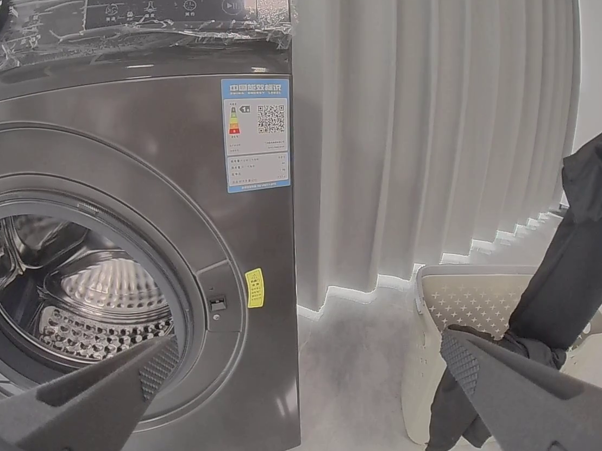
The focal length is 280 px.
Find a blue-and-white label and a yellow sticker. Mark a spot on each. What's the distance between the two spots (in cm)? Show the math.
Blue-and-white label: pixel (255, 101), depth ≈ 25.6 cm
Yellow sticker: pixel (255, 278), depth ≈ 31.6 cm
Offset in the image plane ≈ 18.5 cm
Depth offset = 31.6 - 25.6 = 6.0 cm
Straight-line distance = √(offset in the image plane² + depth offset²) = √(18.5² + 6.0²) = 19.4 cm
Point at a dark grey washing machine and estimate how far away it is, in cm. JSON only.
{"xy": [73, 171], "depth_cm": 21.8}
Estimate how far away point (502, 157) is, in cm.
115.6
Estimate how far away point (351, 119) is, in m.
0.832
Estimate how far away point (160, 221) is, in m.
0.264
